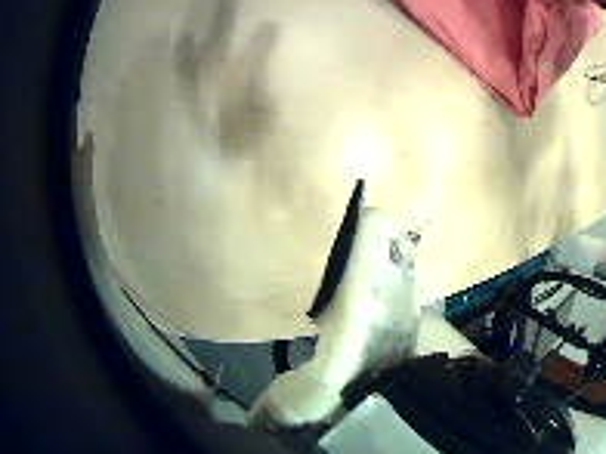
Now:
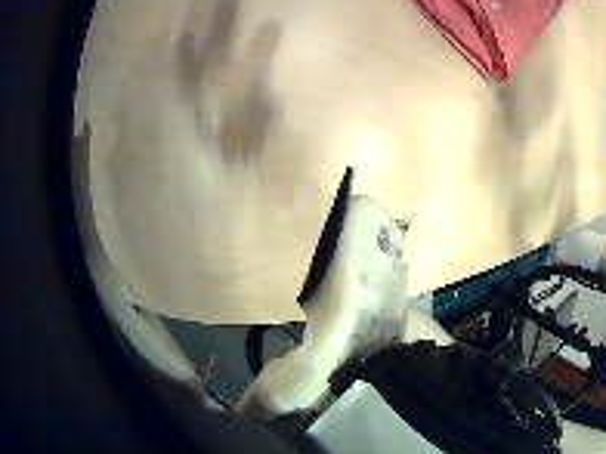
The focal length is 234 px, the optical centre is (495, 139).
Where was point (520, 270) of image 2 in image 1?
[522, 274]
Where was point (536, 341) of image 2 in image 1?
[536, 337]
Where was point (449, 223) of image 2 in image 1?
[458, 237]
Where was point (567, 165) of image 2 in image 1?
[566, 174]
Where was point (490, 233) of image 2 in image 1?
[494, 242]
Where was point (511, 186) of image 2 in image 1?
[514, 199]
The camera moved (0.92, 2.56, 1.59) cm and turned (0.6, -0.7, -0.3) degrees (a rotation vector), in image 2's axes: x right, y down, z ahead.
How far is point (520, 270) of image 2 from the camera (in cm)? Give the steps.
Match in image 1: (522, 274)
Lens distortion: too large to triangulate
Estimated depth ≈ 45.7 cm
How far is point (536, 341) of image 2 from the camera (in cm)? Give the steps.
Match in image 1: (536, 337)
Lens distortion: too large to triangulate
Estimated depth ≈ 98.4 cm
